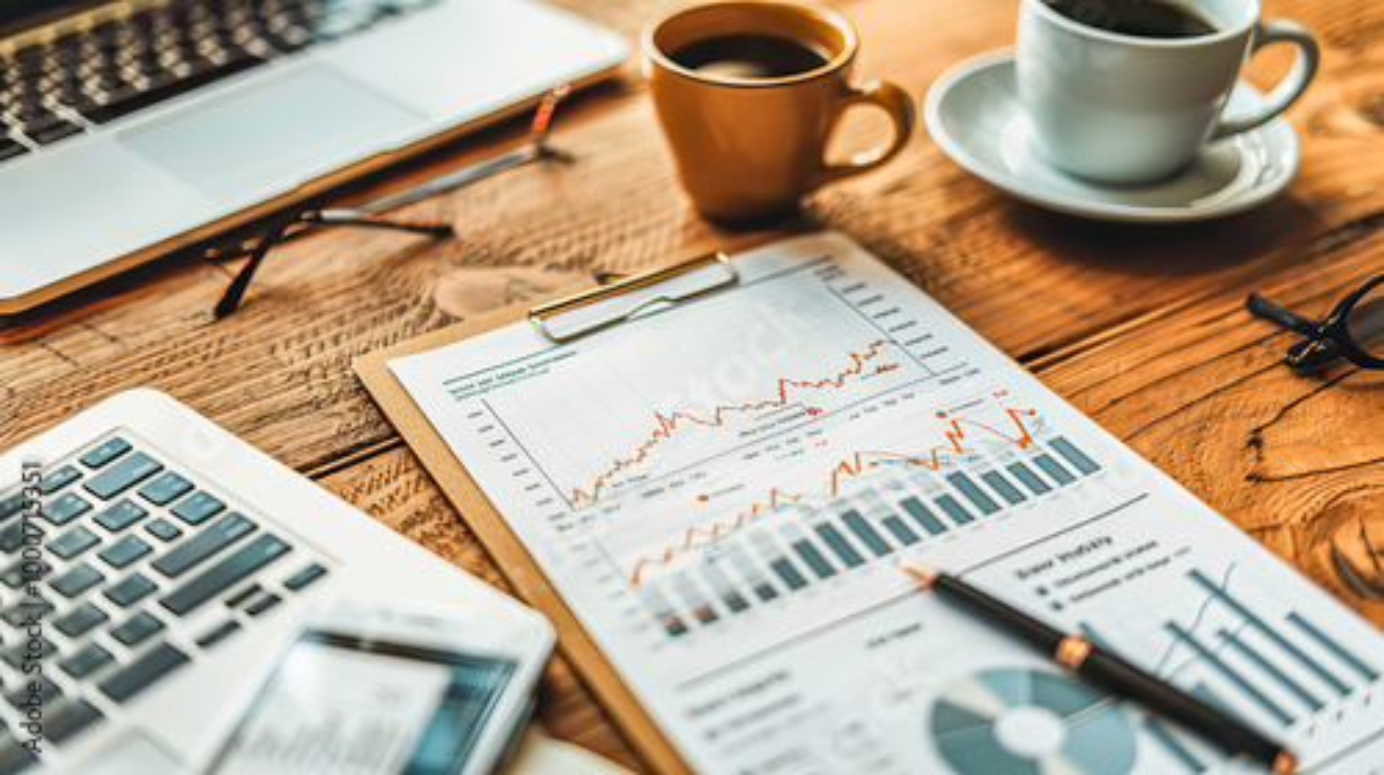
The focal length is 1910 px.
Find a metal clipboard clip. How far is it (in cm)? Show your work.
Position in the image: (632, 289)
Edges: (535, 325), (734, 267)
Apparent size = sqrt((734 - 535)^2 + (325 - 267)^2) = 207 px
Actual size ≈ 8.1 cm
Distance from the camera = focal length * actual size / apparent size = 1910 * 8.1 / 207 = 74.7 cm
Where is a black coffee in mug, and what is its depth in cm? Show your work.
Position in the image: (751, 56)
Edges: (671, 56), (829, 56)
Apparent size = 829 - 671 = 158 px
Actual size ≈ 6.5 cm
Distance from the camera = focal length * actual size / apparent size = 1910 * 6.5 / 158 = 78.6 cm
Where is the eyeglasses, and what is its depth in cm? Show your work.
Position in the image: (386, 203)
Edges: (217, 300), (571, 89)
Apparent size = sqrt((571 - 217)^2 + (300 - 89)^2) = 412 px
Actual size ≈ 17.3 cm
Distance from the camera = focal length * actual size / apparent size = 1910 * 17.3 / 412 = 80.2 cm
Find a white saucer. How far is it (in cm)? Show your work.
Position in the image: (1025, 175)
Edges: (928, 123), (1282, 186)
Apparent size = sqrt((1282 - 928)^2 + (186 - 123)^2) = 360 px
Actual size ≈ 15.5 cm
Distance from the camera = focal length * actual size / apparent size = 1910 * 15.5 / 360 = 82.2 cm
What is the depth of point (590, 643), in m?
0.618
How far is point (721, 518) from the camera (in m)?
0.655
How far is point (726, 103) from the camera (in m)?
0.757
